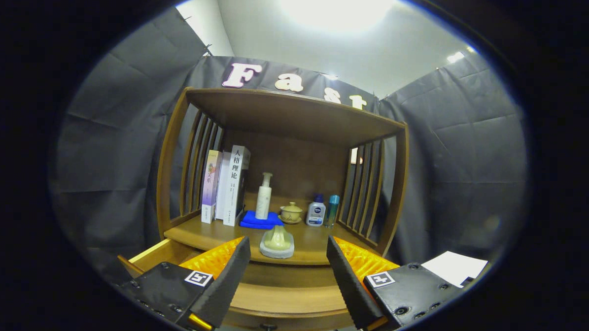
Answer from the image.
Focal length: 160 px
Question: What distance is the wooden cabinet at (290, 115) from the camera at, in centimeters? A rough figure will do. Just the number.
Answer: 41

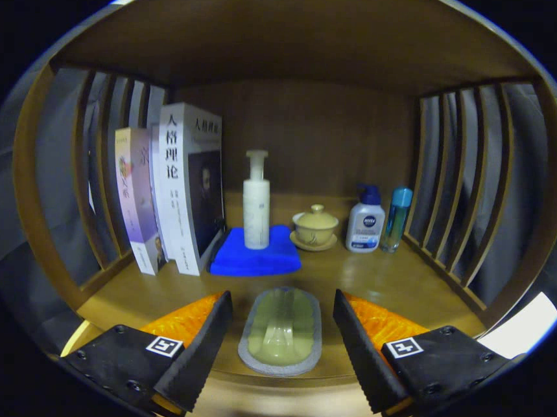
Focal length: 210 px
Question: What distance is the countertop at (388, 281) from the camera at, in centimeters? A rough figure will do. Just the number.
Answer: 27

